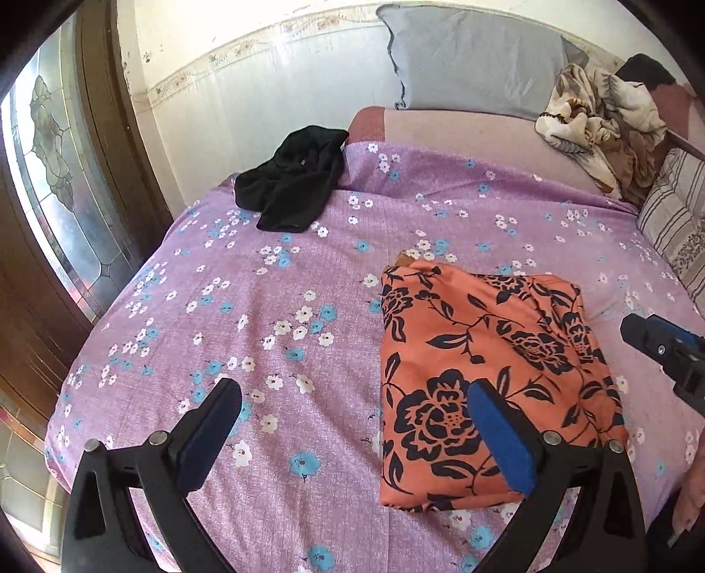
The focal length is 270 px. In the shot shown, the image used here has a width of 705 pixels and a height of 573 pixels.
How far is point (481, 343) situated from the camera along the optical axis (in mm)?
211

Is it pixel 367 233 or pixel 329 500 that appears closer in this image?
pixel 329 500

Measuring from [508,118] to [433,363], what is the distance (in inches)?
27.79

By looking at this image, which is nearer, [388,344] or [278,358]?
[388,344]

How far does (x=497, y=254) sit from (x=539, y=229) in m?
0.16

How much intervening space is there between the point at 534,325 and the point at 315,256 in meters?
0.34

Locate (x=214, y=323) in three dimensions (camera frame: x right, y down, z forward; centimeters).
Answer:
(-19.9, 3.0, 35.8)

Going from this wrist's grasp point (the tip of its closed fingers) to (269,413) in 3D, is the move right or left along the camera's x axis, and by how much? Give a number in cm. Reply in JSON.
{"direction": "left", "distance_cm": 8.2}

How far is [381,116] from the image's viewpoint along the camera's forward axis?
567mm

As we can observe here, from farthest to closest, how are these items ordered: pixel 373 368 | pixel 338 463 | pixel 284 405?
pixel 373 368 > pixel 284 405 > pixel 338 463

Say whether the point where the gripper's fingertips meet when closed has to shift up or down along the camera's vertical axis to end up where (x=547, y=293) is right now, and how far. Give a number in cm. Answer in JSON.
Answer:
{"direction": "up", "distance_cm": 4.6}

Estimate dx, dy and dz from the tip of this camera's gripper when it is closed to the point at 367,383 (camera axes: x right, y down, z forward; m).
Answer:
(0.017, 0.048, 0.139)

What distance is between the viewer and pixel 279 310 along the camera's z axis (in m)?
0.36

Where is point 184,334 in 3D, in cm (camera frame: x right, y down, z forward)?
(-25.1, 4.7, 34.9)

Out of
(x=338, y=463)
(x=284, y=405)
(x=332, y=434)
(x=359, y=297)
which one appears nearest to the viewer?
(x=338, y=463)

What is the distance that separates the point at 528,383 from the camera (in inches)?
6.65

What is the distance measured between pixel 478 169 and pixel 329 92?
21.33 inches

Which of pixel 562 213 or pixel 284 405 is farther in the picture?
pixel 562 213

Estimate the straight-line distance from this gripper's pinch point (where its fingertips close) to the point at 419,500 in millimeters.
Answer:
108

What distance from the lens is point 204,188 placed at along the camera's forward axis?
0.97 metres

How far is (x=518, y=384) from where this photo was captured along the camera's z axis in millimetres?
172

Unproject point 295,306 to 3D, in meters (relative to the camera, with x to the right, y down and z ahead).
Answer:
(-0.075, 0.005, 0.362)

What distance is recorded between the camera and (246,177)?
528mm

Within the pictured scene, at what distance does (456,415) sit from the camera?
17.1cm

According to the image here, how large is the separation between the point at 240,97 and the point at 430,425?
41.78 inches

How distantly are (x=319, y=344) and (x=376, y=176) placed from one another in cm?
43.9

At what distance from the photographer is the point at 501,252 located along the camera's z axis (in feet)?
1.30
